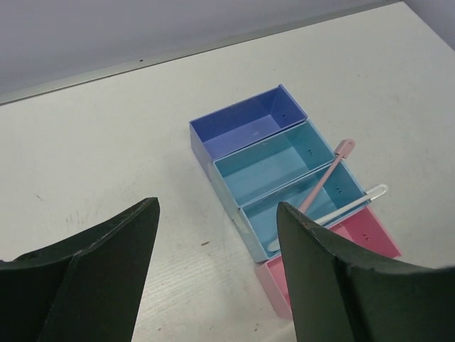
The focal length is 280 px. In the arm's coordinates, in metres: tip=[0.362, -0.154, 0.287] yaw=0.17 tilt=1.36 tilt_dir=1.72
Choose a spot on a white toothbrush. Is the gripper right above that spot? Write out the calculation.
White toothbrush: pixel (377, 192)
Spot straight below the gripper: (203, 274)
Error right in the image ≈ 0.224 m
Error up in the image ≈ 0.099 m
Image right, in the arm's axes = (cos(yaw), sin(yaw)) = (cos(0.17), sin(0.17)) = (0.986, 0.169)
Image up, in the arm's axes = (-sin(yaw), cos(yaw)) = (-0.169, 0.986)
Move = error right × image right + error up × image up = 0.224 × (0.986, 0.169) + 0.099 × (-0.169, 0.986) = (0.204, 0.135) m
Target = tip + move = (0.362, -0.154) + (0.204, 0.135) = (0.566, -0.019) m
Length of the move = √(0.204² + 0.135²) = 0.245 m
Lined up (within 0.02 m)? 0.245 ≥ 0.02, so no
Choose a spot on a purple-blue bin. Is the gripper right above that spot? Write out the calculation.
Purple-blue bin: pixel (237, 126)
Spot straight below the gripper: (203, 274)
Error right in the image ≈ 0.046 m
Error up in the image ≈ 0.244 m
Image right, in the arm's axes = (cos(yaw), sin(yaw)) = (cos(0.17), sin(0.17)) = (0.986, 0.169)
Image up, in the arm's axes = (-sin(yaw), cos(yaw)) = (-0.169, 0.986)
Move = error right × image right + error up × image up = 0.046 × (0.986, 0.169) + 0.244 × (-0.169, 0.986) = (0.004, 0.248) m
Target = tip + move = (0.362, -0.154) + (0.004, 0.248) = (0.366, 0.094) m
Length of the move = √(0.004² + 0.248²) = 0.248 m
Lined up (within 0.02 m)? 0.248 ≥ 0.02, so no
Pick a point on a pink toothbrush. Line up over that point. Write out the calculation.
Pink toothbrush: pixel (346, 145)
Spot straight below the gripper: (203, 274)
Error right in the image ≈ 0.188 m
Error up in the image ≈ 0.163 m
Image right, in the arm's axes = (cos(yaw), sin(yaw)) = (cos(0.17), sin(0.17)) = (0.986, 0.169)
Image up, in the arm's axes = (-sin(yaw), cos(yaw)) = (-0.169, 0.986)
Move = error right × image right + error up × image up = 0.188 × (0.986, 0.169) + 0.163 × (-0.169, 0.986) = (0.158, 0.192) m
Target = tip + move = (0.362, -0.154) + (0.158, 0.192) = (0.520, 0.038) m
Length of the move = √(0.158² + 0.192²) = 0.249 m
Lined up before moving (within 0.02 m)? 0.249 ≥ 0.02, so no
